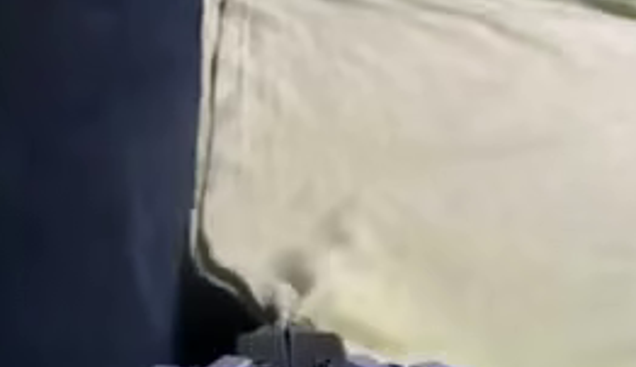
Distance of pixel [605, 183] from the lens?
41.8 centimeters

Depth to pixel [132, 195], please.
35.5 centimeters

What's the range from the camera to pixel [426, 54]?
52.1 centimeters

Give the 3D distance separating pixel [426, 54] and pixel [326, 20].
7.2 centimeters

What's the camera depth reading for pixel [564, 312]?
32.9 centimeters

Range to pixel [226, 52]?
47.6 centimeters

Pick the nearer of pixel [326, 20] and pixel [430, 229].
pixel [430, 229]

